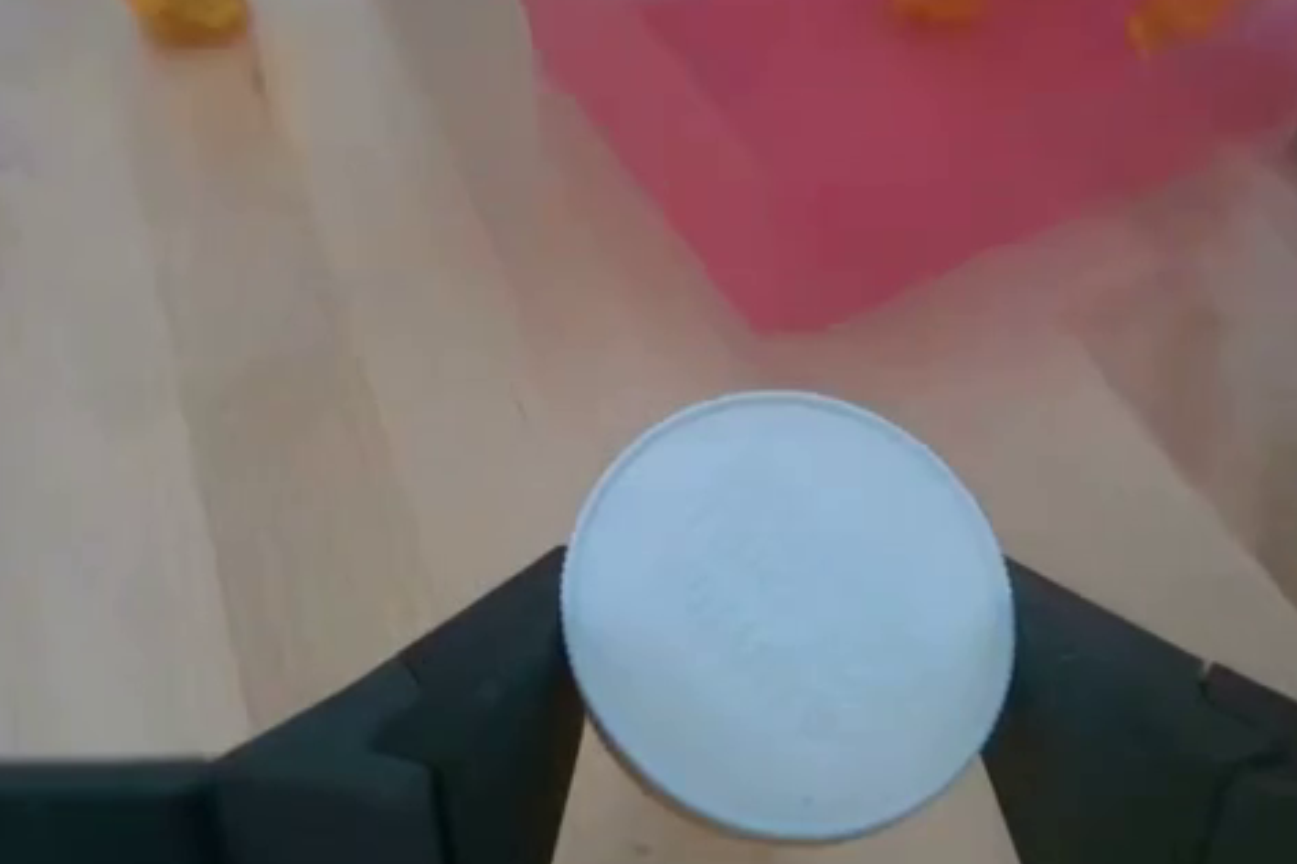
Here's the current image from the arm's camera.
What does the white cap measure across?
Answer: Approx. 0.045 metres.
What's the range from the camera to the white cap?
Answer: Approx. 0.089 metres.
